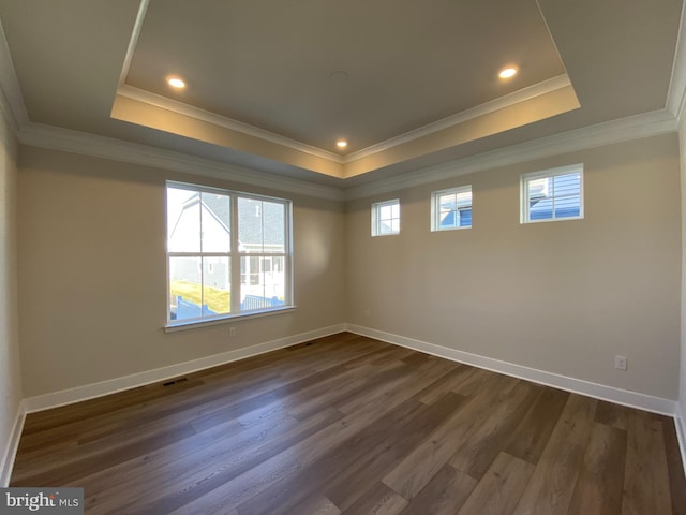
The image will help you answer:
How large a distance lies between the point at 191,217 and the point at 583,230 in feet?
14.0

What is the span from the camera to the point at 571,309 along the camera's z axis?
289 cm

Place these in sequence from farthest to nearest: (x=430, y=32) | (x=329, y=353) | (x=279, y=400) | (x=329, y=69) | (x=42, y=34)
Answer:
(x=329, y=353)
(x=279, y=400)
(x=329, y=69)
(x=430, y=32)
(x=42, y=34)

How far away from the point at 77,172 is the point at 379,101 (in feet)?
9.71

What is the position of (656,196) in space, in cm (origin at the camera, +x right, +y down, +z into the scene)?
(270, -52, 249)

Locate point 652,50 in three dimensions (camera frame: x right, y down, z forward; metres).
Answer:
(1.82, -1.21, 1.69)

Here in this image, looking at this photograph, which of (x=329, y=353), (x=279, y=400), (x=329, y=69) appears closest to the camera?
(x=329, y=69)

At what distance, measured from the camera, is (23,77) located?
1.86 m

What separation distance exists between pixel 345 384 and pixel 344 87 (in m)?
2.89

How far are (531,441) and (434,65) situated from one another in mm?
2921

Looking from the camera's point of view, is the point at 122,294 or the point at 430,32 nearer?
the point at 430,32

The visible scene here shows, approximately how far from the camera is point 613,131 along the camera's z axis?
2.64 m

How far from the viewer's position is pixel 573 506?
5.15ft

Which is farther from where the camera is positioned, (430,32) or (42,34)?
(430,32)

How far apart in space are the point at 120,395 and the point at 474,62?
170 inches

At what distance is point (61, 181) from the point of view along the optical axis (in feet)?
8.76

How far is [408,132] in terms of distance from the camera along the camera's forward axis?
11.3ft

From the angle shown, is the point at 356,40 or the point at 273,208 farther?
the point at 273,208

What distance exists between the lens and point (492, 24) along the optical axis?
1821 millimetres

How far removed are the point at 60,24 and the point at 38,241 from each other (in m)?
1.99

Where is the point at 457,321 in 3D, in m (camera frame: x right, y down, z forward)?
(1.49, 0.83, 3.77)

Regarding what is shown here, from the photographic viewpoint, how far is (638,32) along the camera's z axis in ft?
5.12

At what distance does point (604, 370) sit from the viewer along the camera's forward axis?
8.94ft
